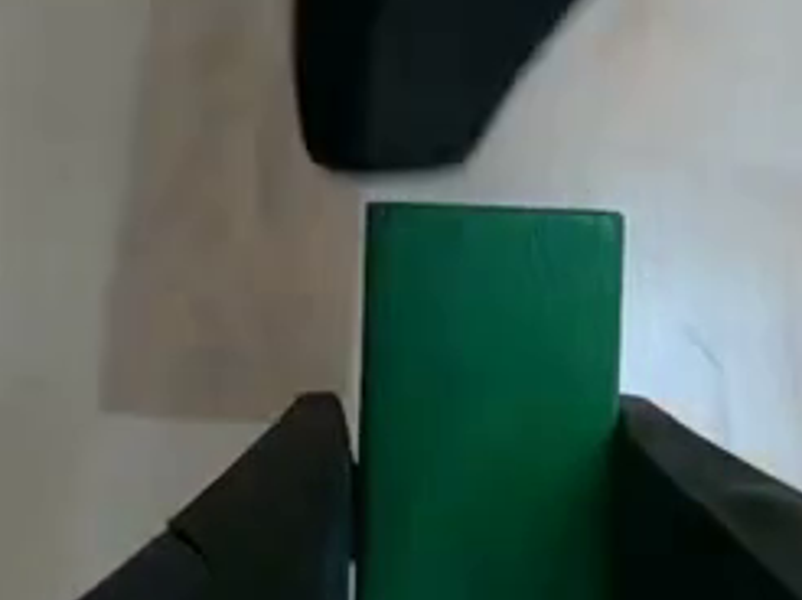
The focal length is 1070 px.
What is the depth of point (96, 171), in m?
0.201
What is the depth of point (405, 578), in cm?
9.5
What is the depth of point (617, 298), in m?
0.098
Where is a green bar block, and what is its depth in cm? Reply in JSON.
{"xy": [493, 282], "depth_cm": 9.7}
